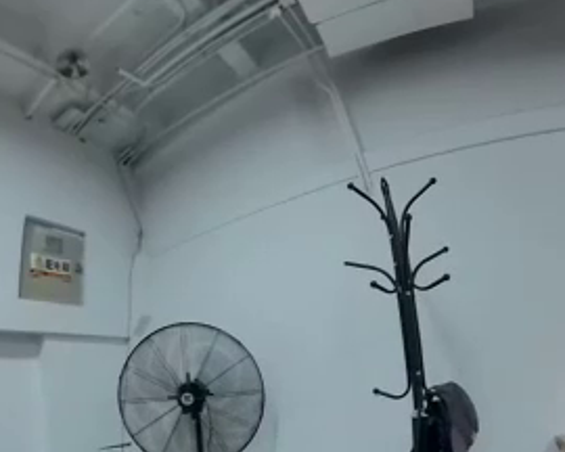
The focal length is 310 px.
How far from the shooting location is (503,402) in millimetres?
1175

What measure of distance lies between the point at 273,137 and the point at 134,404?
1898 millimetres

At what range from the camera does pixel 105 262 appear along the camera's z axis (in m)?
2.22

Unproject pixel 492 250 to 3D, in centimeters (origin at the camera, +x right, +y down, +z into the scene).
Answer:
(101.2, 5.8, 146.6)

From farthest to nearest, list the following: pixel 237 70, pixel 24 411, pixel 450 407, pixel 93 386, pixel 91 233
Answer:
pixel 237 70 > pixel 91 233 > pixel 93 386 > pixel 24 411 > pixel 450 407

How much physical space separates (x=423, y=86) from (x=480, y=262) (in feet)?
3.61

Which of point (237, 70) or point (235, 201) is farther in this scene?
point (237, 70)

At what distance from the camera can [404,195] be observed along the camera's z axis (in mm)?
1757

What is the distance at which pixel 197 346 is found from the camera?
156.0 cm

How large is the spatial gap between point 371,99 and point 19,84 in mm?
2374

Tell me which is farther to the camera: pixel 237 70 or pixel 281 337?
pixel 237 70

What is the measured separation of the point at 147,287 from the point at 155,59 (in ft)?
5.45

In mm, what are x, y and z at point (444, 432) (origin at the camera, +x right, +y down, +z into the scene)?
(505, 556, 767)

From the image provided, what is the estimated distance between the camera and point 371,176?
1871 mm

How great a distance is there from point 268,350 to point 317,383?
1.137 feet

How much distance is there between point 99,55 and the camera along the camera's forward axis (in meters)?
2.06

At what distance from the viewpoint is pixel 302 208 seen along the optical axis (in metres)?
1.99

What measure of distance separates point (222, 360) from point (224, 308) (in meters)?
0.45

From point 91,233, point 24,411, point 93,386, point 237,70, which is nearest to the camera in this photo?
point 24,411

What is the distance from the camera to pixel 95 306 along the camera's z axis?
2.00 metres

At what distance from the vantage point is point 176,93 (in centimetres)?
263.7

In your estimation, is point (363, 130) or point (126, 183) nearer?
point (363, 130)

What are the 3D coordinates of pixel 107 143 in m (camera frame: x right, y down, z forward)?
(-1.460, -0.796, 2.610)
